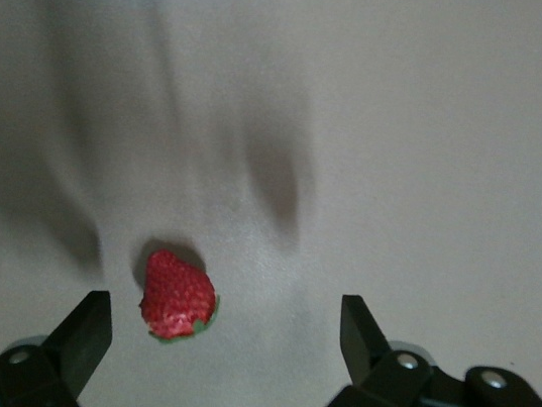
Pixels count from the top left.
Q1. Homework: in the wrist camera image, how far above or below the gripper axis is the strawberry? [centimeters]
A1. 1.2 centimeters up

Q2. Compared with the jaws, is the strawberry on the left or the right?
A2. left

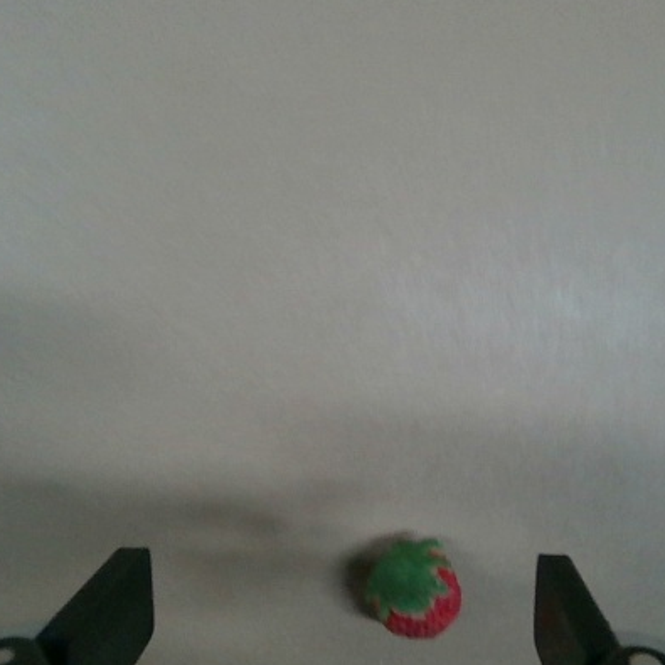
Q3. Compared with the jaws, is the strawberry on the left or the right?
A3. right

